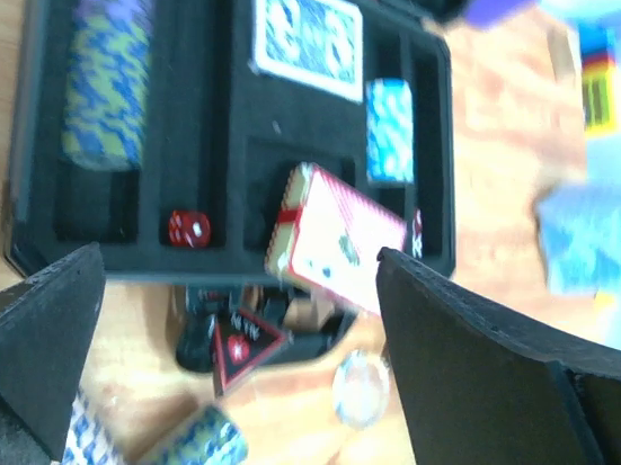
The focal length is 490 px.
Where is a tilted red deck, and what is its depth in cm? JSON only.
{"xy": [338, 240], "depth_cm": 29.2}
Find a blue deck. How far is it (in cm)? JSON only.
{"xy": [308, 32], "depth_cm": 31.4}
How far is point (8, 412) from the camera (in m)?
0.09
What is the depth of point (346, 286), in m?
0.29
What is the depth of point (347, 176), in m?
0.34
